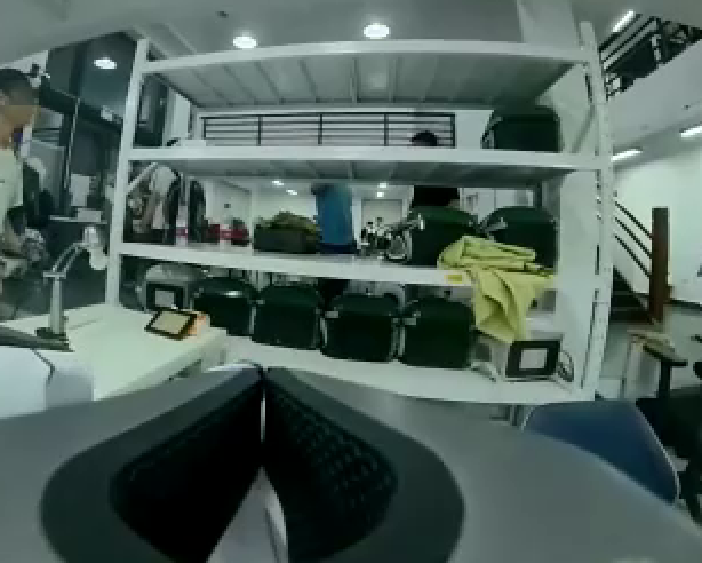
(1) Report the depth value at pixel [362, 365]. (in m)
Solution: about 1.37 metres
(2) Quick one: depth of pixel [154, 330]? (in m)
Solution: about 1.00 metres
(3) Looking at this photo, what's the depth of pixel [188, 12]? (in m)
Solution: about 1.73 metres
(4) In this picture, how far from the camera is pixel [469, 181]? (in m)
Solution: about 1.60 metres
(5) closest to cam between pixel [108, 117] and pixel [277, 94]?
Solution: pixel [277, 94]
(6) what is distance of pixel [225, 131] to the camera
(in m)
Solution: about 6.78 metres
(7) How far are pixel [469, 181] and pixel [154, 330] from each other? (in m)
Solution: about 1.47 metres
